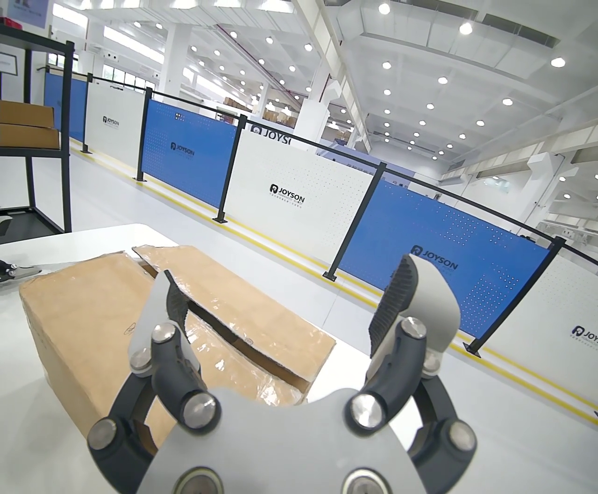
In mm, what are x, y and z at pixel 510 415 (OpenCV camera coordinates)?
(1463, 1066, 1397)

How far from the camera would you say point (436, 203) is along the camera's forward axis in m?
1.848

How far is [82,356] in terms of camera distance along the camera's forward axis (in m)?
0.197

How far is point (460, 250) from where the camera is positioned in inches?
73.03

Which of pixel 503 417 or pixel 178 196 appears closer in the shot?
pixel 503 417

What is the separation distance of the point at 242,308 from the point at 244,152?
94.01 inches

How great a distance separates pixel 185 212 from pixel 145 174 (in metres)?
0.960

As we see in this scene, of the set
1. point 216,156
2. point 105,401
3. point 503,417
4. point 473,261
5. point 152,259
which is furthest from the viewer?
point 216,156

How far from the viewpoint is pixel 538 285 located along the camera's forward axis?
1.674 metres

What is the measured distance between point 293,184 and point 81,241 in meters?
1.903

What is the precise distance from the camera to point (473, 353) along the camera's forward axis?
1.890m

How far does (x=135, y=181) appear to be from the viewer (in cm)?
282.7

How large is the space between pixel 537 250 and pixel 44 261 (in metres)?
2.718

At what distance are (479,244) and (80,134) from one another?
4.852m

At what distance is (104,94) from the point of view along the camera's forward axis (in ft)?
8.849

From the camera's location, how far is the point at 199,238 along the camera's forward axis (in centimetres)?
209.3

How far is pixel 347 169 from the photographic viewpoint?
206.2 cm

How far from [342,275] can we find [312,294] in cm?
56.7

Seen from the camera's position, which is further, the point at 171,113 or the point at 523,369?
the point at 171,113

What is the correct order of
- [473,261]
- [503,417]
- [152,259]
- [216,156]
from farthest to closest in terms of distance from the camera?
[216,156], [473,261], [503,417], [152,259]

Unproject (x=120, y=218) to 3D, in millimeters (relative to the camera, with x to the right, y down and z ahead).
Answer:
(-1470, -292, 1935)

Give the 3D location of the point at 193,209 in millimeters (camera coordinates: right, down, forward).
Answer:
(-1129, -486, 2624)

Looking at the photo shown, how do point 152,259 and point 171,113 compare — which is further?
point 171,113
